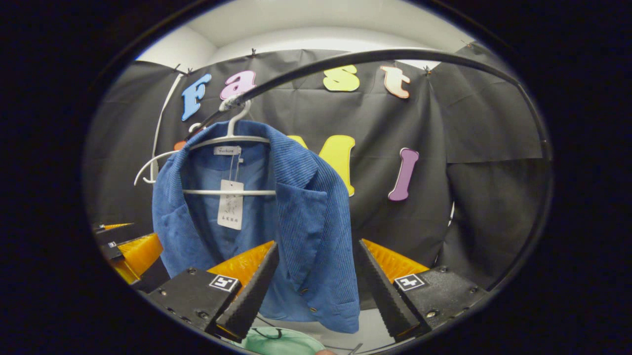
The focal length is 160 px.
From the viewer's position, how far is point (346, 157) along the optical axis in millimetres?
641

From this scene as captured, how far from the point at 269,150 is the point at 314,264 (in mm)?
220

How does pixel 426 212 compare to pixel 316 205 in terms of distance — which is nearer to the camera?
pixel 316 205

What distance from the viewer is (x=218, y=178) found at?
0.22 meters

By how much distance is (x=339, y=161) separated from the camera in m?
0.64

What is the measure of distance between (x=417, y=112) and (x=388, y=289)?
95.8cm

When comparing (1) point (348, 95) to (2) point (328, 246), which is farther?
(1) point (348, 95)

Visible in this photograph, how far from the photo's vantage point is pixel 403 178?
68.5 cm

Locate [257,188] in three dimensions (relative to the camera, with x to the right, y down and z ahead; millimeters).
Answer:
(-90, 13, 226)

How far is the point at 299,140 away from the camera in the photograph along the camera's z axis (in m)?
0.63

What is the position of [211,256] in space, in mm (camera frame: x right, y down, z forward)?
(-199, 161, 214)

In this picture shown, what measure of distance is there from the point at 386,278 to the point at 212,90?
98.2cm

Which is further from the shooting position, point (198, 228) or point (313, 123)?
point (313, 123)

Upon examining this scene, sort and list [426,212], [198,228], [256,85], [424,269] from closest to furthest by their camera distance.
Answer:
1. [424,269]
2. [198,228]
3. [256,85]
4. [426,212]

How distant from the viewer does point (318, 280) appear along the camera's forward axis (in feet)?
0.75

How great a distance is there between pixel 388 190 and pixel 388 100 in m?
0.53

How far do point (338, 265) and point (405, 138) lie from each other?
0.72 meters

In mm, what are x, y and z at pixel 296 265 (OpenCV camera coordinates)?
(-34, 151, 215)

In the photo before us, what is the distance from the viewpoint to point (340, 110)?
65.5 cm

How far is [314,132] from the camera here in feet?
2.10

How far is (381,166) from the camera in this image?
2.177 feet

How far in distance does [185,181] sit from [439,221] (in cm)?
105.5

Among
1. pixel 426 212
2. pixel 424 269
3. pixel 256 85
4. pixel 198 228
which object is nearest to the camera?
pixel 424 269
